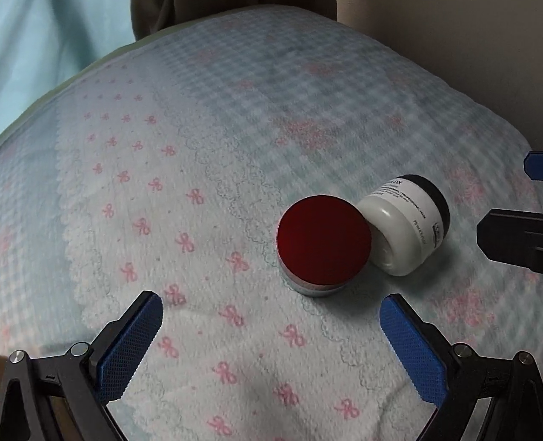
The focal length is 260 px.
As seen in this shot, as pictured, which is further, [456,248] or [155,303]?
[456,248]

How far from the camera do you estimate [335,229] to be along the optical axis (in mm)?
144

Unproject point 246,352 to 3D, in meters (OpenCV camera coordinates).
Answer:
(-0.016, 0.083, 0.150)

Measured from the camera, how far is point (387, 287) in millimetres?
162

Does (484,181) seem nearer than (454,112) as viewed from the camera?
Yes

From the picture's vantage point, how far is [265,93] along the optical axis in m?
0.273

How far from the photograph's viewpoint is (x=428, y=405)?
0.118 m

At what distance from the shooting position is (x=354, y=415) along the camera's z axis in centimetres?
12.4

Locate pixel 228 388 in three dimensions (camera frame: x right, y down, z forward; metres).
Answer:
(-0.027, 0.105, 0.139)

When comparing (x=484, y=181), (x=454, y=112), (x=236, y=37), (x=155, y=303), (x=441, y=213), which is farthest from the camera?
(x=236, y=37)

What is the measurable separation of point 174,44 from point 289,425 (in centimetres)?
50.9

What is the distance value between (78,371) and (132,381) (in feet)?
0.377

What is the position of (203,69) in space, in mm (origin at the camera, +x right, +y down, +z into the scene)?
(-91, -202, 301)

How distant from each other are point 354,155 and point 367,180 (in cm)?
2.8

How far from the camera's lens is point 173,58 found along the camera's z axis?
0.324 meters

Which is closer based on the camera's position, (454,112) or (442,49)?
(454,112)

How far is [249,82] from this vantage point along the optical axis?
0.284 m

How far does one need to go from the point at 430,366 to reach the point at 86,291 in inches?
8.93

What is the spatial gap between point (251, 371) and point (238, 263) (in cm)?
7.4

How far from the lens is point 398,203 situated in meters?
0.136

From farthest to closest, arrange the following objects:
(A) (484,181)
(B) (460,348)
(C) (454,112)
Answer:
(C) (454,112), (A) (484,181), (B) (460,348)

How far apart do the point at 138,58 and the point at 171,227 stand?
1.125 feet

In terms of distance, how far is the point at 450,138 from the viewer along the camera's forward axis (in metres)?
0.220
